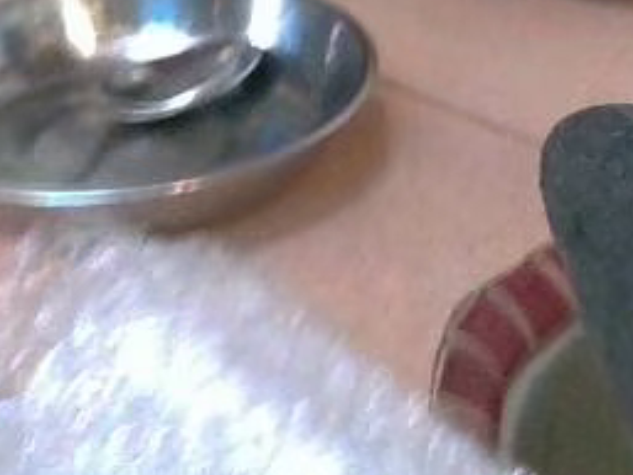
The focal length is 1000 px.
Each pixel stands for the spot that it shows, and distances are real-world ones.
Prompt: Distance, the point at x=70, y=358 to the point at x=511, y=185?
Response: Taking depth into account, the point at x=70, y=358 and the point at x=511, y=185 are 15.9 cm apart.

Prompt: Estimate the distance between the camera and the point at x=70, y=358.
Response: The depth of the point at x=70, y=358 is 18.6 cm.

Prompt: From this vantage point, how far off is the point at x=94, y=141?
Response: From the look of it, the point at x=94, y=141 is 32.4 cm from the camera.

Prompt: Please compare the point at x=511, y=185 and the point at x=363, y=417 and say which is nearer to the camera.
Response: Comparing the point at x=511, y=185 and the point at x=363, y=417, the smaller distance from the camera belongs to the point at x=363, y=417.

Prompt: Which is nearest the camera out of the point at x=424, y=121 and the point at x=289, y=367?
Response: Of the point at x=289, y=367 and the point at x=424, y=121, the one nearer the lens is the point at x=289, y=367.

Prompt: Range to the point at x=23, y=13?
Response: In this image, the depth of the point at x=23, y=13 is roughly 35.3 cm.

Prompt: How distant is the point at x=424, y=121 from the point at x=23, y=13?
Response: The distance of the point at x=23, y=13 from the point at x=424, y=121 is about 15.4 cm.

